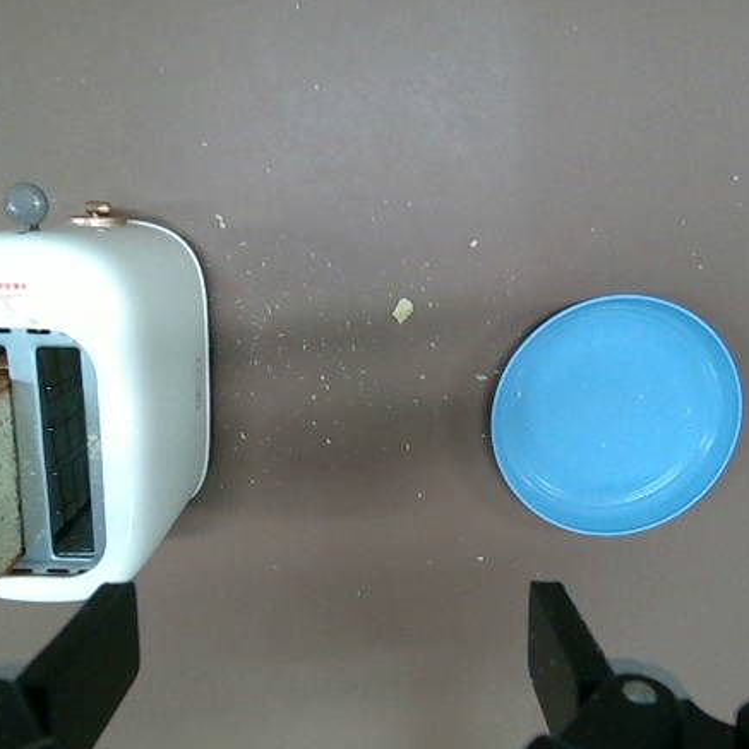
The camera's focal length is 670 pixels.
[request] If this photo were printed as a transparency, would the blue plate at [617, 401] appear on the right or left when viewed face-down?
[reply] Left.
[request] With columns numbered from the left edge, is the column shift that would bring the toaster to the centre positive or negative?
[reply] Positive.
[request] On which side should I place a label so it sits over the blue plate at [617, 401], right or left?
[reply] Right.
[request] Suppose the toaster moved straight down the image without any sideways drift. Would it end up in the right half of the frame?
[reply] No.
